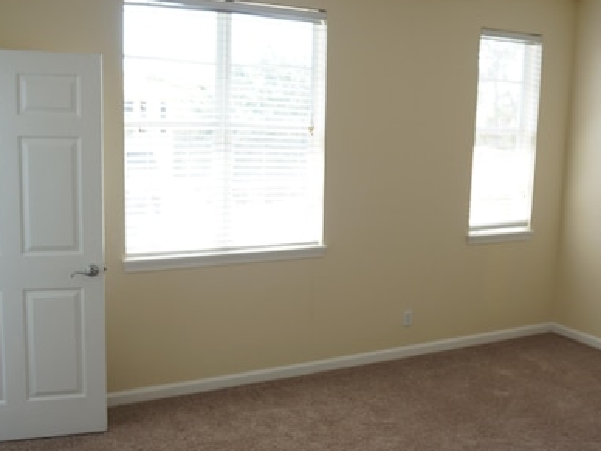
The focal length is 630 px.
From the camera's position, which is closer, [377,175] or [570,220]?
[377,175]

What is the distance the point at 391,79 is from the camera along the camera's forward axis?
4.46 meters

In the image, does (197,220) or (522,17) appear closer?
(197,220)

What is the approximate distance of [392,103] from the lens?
177 inches

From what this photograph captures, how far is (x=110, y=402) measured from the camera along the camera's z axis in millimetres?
3842

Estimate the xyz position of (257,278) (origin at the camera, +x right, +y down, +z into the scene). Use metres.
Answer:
(-0.28, 0.35, 4.21)

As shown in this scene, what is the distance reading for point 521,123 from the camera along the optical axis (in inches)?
202

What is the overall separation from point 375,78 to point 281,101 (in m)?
0.73

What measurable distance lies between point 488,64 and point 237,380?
3.03 meters

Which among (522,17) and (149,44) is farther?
(522,17)

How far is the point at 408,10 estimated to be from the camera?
444 centimetres

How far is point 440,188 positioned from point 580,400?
1.74 meters

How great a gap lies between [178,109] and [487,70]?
2.48 metres

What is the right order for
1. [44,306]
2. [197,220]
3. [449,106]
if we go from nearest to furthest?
[44,306]
[197,220]
[449,106]

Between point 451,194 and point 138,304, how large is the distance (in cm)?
247

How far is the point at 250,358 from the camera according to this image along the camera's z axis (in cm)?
425

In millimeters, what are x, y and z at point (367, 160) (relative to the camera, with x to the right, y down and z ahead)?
(475, -460, 4457)

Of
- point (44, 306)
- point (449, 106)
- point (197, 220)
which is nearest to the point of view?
point (44, 306)

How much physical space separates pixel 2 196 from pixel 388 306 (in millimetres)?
2739

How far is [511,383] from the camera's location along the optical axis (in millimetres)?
4363

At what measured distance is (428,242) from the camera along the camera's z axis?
15.8 ft

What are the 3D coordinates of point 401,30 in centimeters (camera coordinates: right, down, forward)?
(72, -138, 445)

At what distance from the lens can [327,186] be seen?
171 inches
